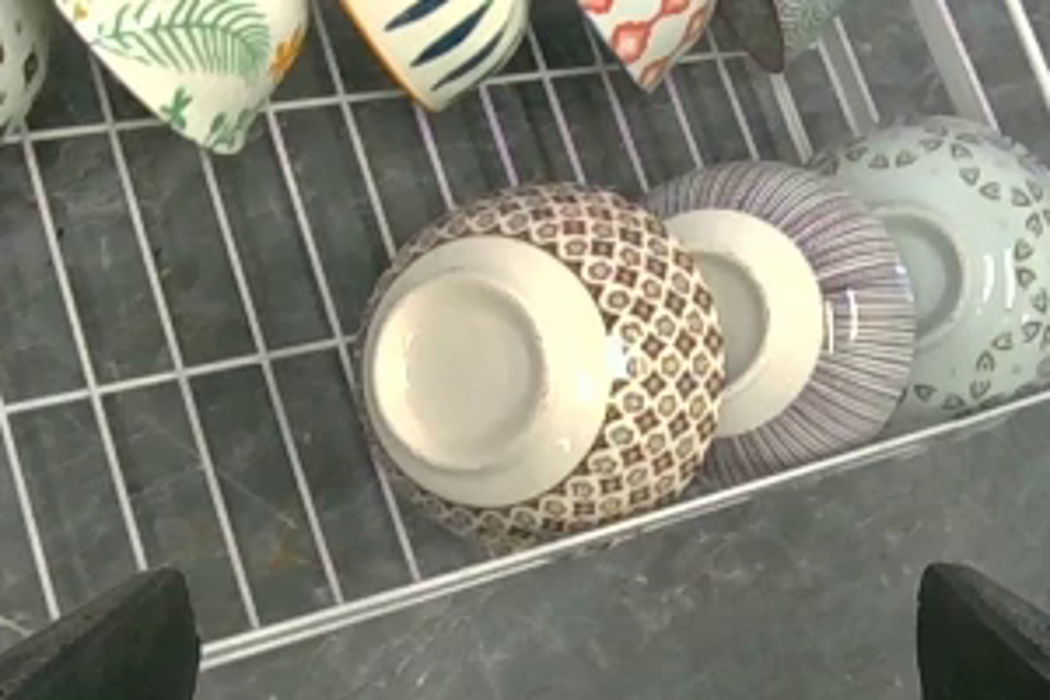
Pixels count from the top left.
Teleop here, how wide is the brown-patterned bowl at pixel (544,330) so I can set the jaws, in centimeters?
10.3 centimeters
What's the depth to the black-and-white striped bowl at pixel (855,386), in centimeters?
41.9 centimeters
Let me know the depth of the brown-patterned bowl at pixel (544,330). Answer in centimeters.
35.9 centimeters
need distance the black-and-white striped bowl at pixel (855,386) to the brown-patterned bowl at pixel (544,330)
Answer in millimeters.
113 millimeters
